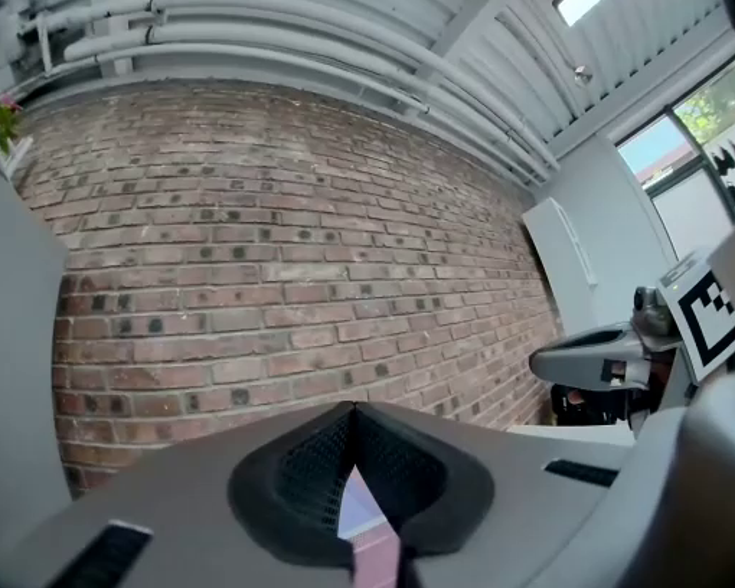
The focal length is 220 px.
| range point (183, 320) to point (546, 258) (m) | 1.98 |
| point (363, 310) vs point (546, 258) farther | point (546, 258) |
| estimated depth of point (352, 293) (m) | 0.63 |
